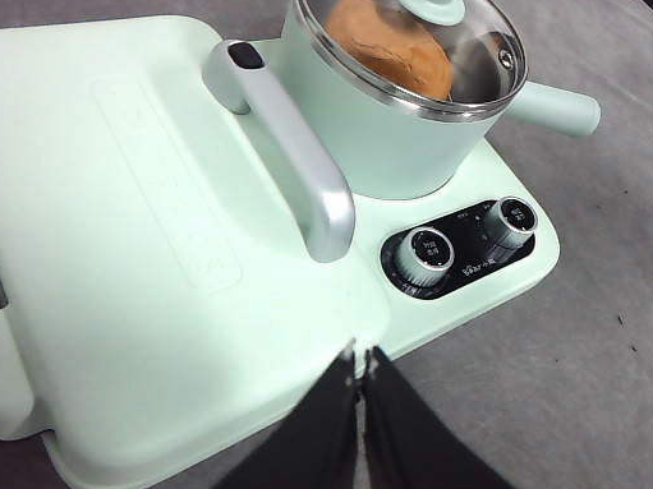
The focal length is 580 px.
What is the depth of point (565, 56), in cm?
70.4
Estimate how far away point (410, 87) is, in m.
0.36
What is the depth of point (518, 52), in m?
0.38
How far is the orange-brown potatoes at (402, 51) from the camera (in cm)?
37.7
